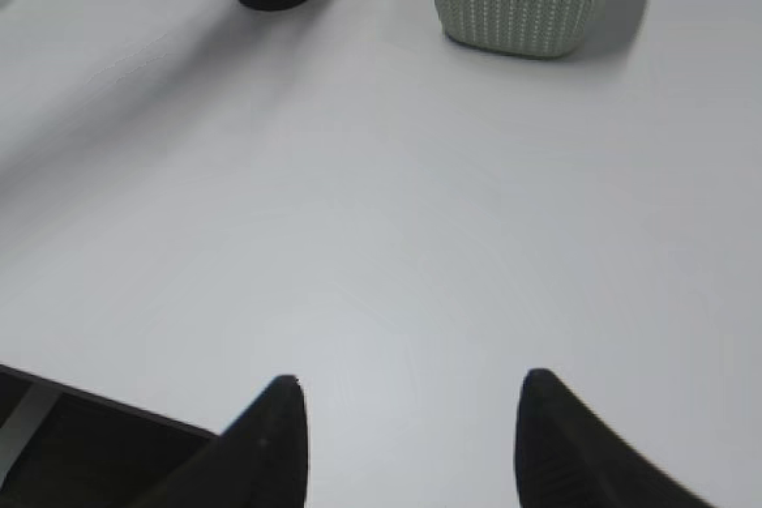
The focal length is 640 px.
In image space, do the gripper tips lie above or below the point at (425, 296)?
below
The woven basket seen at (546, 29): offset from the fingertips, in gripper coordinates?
right: 10.9cm, up: 5.0cm and forward: 42.9cm
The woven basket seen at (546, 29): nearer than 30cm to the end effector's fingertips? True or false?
false
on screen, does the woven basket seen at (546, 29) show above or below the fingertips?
above
